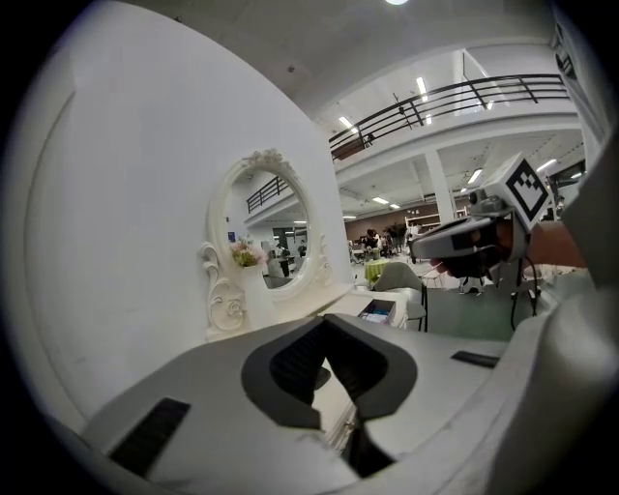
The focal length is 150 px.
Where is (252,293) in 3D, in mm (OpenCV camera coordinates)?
(-209, 165, 438)

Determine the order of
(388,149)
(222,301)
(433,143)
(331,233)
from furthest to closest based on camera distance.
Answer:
(388,149)
(433,143)
(331,233)
(222,301)

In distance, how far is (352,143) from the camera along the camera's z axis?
282.3 centimetres

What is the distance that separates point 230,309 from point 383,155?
298.0cm

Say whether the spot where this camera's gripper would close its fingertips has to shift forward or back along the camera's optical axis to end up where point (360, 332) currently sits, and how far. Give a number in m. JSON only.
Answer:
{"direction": "back", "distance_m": 0.032}

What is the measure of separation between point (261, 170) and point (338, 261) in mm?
721

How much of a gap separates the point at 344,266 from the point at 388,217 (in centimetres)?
436.1

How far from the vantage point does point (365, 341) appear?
2.63 inches

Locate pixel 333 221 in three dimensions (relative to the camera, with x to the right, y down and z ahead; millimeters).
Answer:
(112, -148, 1005)

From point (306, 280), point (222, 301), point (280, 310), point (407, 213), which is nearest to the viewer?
point (222, 301)

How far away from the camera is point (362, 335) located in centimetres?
7.3

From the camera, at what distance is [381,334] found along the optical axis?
2.77 inches

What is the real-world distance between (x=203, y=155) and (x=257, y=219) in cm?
35.1

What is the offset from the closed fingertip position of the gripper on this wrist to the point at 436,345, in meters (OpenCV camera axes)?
(0.048, -0.005, -0.062)

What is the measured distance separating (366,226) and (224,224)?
16.421ft

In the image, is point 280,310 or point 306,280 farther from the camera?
point 306,280

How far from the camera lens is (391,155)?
217.8 cm

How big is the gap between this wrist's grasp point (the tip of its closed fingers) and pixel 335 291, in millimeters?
696

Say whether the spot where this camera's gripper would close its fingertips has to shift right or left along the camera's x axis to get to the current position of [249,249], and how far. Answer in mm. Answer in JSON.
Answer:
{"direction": "left", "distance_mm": 214}

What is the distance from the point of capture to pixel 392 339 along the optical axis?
64 mm

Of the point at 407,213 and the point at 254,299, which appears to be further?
the point at 407,213

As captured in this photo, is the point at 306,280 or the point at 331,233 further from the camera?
the point at 331,233

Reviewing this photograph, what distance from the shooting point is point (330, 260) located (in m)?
0.918

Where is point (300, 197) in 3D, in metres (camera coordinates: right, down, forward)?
(-0.094, -0.254, 0.791)

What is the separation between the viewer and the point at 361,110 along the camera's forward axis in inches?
123.37

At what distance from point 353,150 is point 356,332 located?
3.556 m

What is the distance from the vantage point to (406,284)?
1262 millimetres
